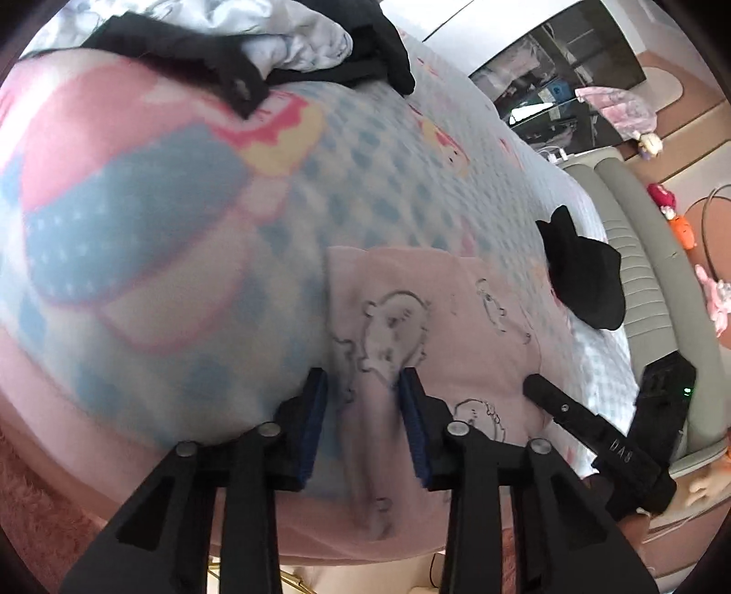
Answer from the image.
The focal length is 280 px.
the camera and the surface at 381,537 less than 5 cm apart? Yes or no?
no
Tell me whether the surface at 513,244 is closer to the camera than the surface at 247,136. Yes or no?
no
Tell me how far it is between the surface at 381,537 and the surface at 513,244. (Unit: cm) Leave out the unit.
37.0
